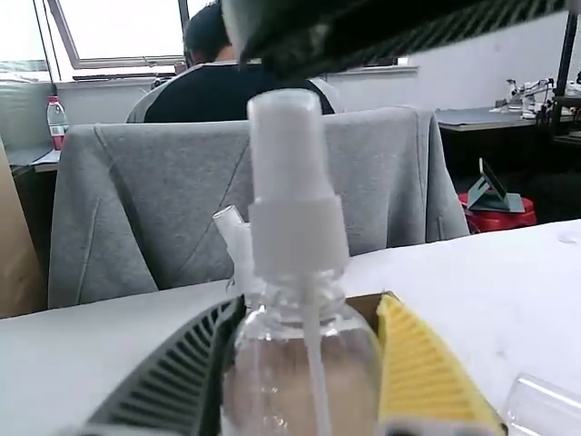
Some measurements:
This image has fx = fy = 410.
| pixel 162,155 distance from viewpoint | 52.7 cm |
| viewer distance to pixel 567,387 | 32.6 cm |
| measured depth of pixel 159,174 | 53.3 cm |
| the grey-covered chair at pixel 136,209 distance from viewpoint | 54.6 cm |
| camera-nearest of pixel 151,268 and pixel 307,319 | pixel 307,319 |
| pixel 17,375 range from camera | 39.6 cm |
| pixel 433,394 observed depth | 11.3 cm |
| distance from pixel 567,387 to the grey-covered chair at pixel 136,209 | 50.3 cm |
